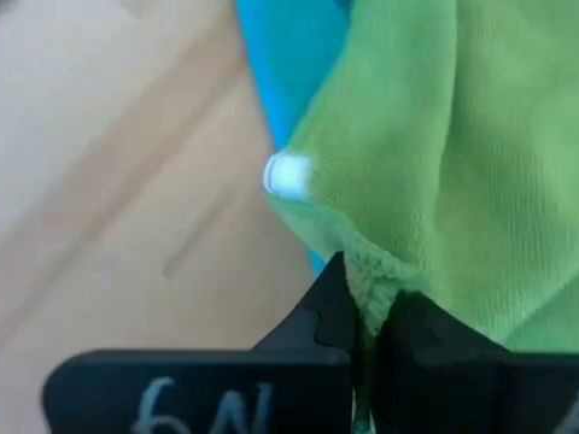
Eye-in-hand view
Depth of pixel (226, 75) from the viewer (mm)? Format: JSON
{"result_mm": 157}

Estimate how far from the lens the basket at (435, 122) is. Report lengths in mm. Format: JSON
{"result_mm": null}

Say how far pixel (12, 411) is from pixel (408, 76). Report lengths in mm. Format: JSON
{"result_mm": 161}

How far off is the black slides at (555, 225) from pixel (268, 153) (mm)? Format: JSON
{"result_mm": null}

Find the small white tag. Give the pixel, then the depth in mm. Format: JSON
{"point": [286, 177], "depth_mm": 119}

